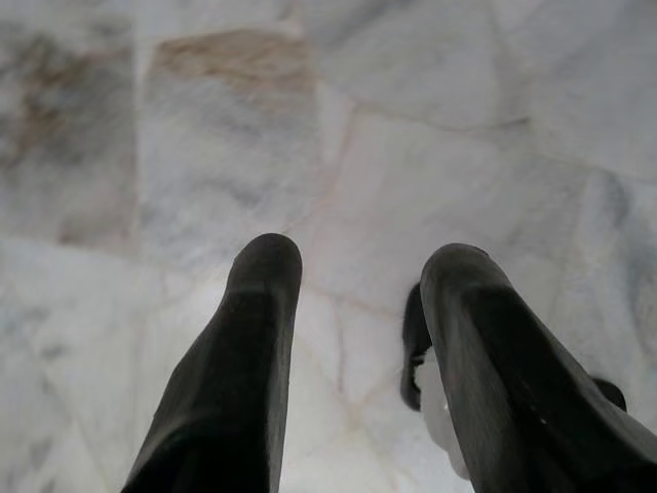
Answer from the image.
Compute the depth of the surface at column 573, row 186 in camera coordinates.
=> ~626 mm
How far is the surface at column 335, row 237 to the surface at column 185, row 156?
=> ~279 mm
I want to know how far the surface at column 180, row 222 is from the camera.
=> ~668 mm
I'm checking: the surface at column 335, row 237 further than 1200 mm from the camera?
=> no
